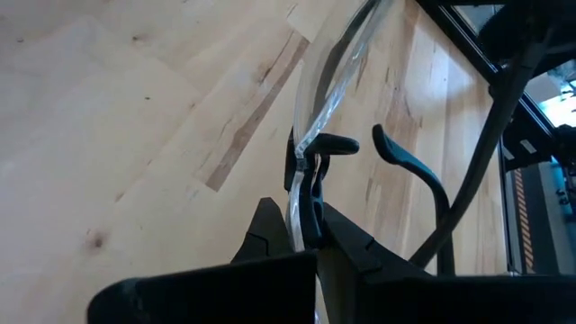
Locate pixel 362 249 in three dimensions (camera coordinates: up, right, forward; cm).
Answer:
(-2.0, 1.7, 6.8)

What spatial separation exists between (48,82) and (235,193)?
0.123m

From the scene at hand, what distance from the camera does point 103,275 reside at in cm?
14.4

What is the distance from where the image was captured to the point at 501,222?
1.313 feet

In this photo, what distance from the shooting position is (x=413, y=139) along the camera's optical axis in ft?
1.147

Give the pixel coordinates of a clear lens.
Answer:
(338, 66)

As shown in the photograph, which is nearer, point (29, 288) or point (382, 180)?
point (29, 288)

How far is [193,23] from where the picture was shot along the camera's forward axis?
22.8cm

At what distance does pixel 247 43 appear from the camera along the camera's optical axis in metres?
0.253

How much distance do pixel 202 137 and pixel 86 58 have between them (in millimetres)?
82

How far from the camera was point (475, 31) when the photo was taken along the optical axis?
1.886 feet

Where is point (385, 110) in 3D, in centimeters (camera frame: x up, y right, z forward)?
(6.4, 11.1, 33.8)

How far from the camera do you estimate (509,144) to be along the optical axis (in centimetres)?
65.2

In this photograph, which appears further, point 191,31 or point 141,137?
point 191,31

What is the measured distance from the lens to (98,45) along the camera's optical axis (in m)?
0.182

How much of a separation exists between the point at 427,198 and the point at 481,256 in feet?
0.348

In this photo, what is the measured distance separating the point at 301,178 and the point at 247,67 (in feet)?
0.568

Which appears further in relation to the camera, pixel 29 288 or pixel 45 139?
pixel 45 139
